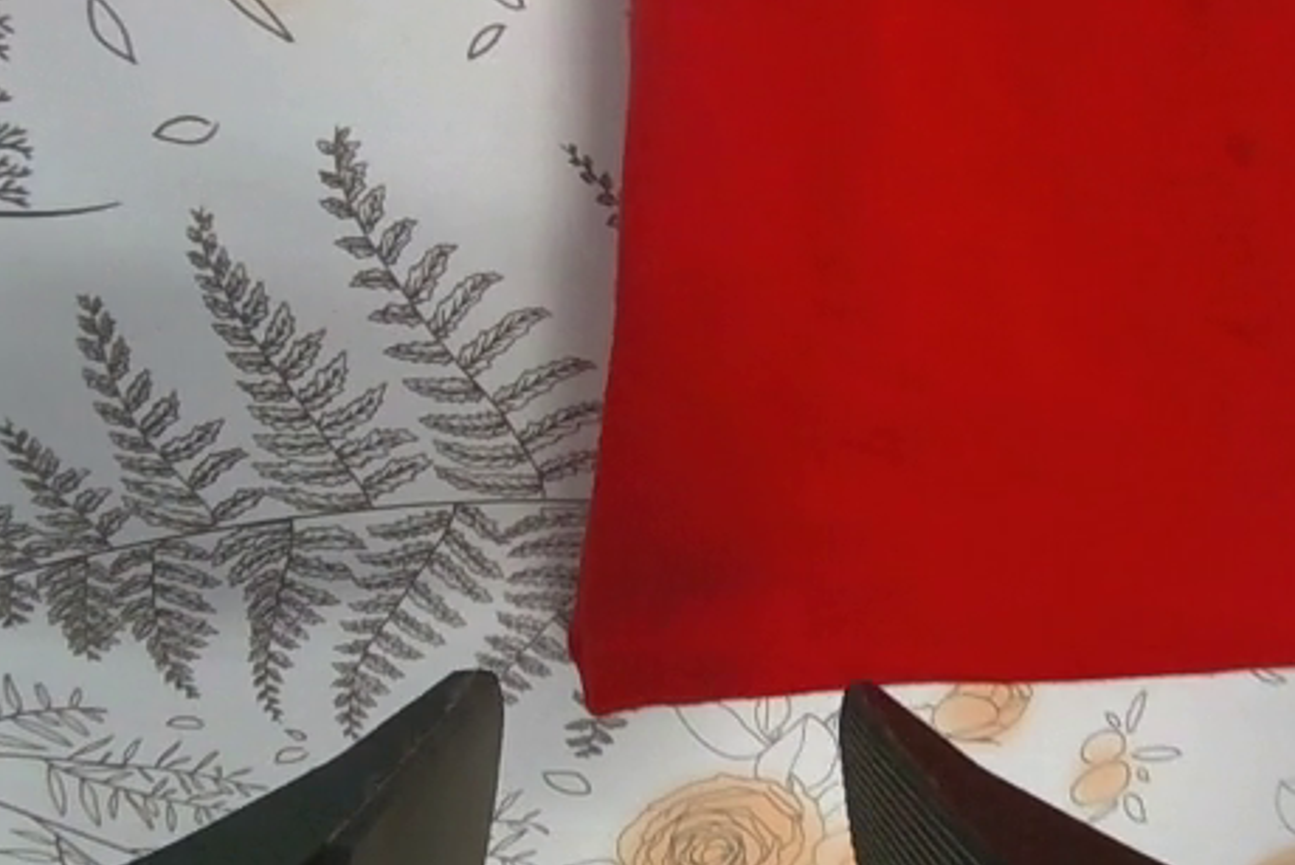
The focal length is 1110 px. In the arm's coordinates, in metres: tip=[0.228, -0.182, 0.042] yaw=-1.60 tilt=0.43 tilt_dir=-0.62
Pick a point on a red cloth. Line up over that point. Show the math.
Red cloth: pixel (1107, 277)
Where the gripper would land: (625, 616)
Error right in the picture ≈ 0.071 m
Error up in the picture ≈ 0.048 m
Picture right, in the arm's axes = (cos(yaw), sin(yaw)) = (cos(-1.60), sin(-1.60)) = (-0.029, -1.000)
Picture up, in the arm's axes = (-sin(yaw), cos(yaw)) = (1.000, -0.029)
Move = error right × picture right + error up × picture up = 0.071 × (-0.029, -1.000) + 0.048 × (1.000, -0.029) = (0.046, -0.072) m
New position = tip + move = (0.228, -0.182) + (0.046, -0.072) = (0.274, -0.254) m
Distance to move = √(0.046² + (-0.072)²) = 0.085 m
Lined up to begin with (within 0.02 m)? 0.085 ≥ 0.02, so no
